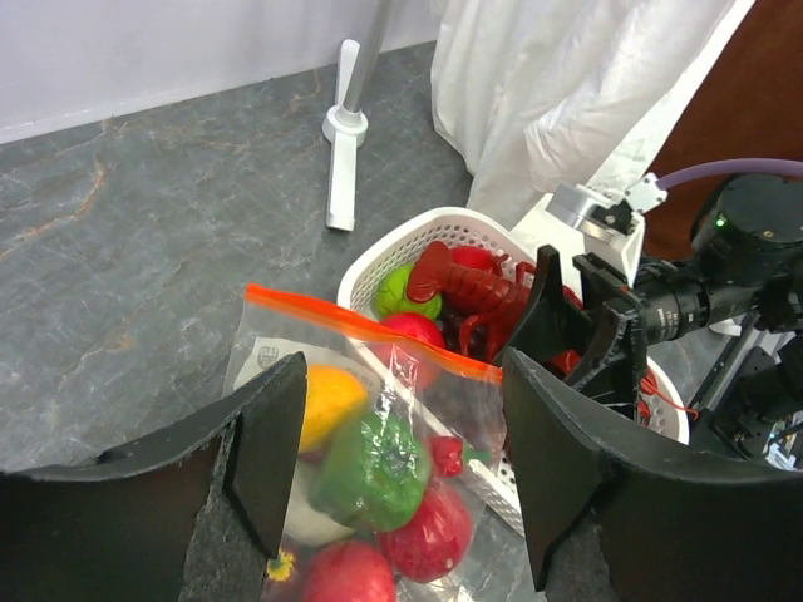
1. How far is the pepper at (372, 479) laterally from where the fingertips are?
22mm left
2. Check whether the bag at (403, 501) sits less than 300mm away from the jaw tips.
Yes
3. How far should I advance the hand so its fingertips are level with the red lobster at (494, 300)?
About 219mm
4. If we only count the gripper's forward direction, how far is the pepper at (372, 479) from the fingertips?
About 34mm
5. Q: how far are the fingertips from the red fruit at (349, 571)?
About 254mm
6. For the next grasp on the red lobster at (494, 300), shift left or shift right?
Right
